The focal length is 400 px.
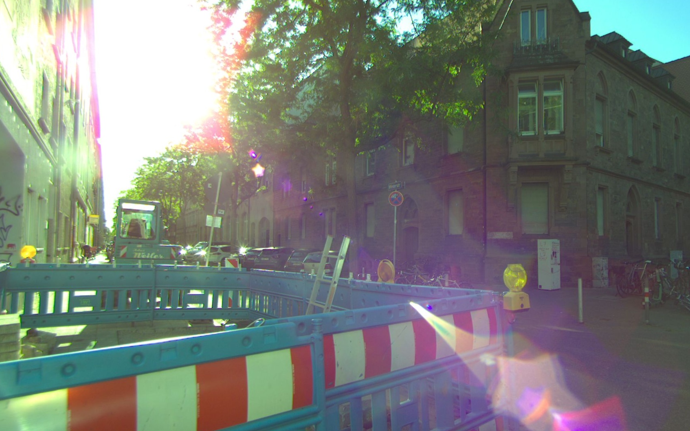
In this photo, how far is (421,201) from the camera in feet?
65.3

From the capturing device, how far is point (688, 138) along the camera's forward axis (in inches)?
999

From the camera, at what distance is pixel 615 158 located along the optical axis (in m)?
18.1

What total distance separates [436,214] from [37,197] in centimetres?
1510

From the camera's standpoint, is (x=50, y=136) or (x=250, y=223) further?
(x=250, y=223)

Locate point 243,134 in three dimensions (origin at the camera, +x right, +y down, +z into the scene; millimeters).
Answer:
(-5097, -3904, 20193)

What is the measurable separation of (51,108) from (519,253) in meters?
17.3

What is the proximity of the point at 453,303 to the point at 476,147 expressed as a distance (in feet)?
27.9

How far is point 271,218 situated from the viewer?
3750 centimetres

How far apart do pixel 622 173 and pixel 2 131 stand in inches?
859

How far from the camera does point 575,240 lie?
15.6 metres

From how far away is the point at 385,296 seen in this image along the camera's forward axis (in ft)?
40.3

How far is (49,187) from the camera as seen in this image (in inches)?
505

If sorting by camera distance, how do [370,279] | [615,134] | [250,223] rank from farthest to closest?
1. [250,223]
2. [615,134]
3. [370,279]

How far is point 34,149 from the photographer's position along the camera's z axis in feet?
31.9

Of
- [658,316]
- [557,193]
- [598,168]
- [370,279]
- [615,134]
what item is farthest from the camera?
[615,134]

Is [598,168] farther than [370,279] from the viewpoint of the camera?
Yes

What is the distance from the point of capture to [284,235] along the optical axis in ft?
114

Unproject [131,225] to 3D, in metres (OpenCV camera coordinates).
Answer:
(-5.44, 0.25, 10.11)

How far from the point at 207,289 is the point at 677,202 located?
87.5ft

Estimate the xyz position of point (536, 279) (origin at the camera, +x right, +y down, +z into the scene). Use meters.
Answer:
(7.01, 2.26, 14.76)

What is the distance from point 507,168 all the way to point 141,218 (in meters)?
12.8
